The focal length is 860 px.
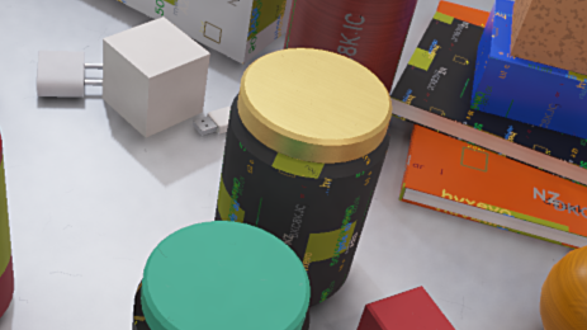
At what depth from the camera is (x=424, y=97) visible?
599mm

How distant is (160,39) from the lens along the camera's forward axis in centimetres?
56.2

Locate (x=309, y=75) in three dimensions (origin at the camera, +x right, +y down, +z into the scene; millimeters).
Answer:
(8, -45, 430)

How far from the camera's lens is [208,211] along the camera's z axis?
1.714 feet

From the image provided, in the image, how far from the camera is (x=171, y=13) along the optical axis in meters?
0.65

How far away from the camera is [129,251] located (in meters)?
0.49

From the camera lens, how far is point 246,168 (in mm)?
418

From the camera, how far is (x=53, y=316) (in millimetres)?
447

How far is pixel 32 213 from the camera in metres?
0.50

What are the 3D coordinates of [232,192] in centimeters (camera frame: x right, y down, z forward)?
(-3.1, 1.4, 43.7)

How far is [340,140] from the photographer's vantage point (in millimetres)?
397
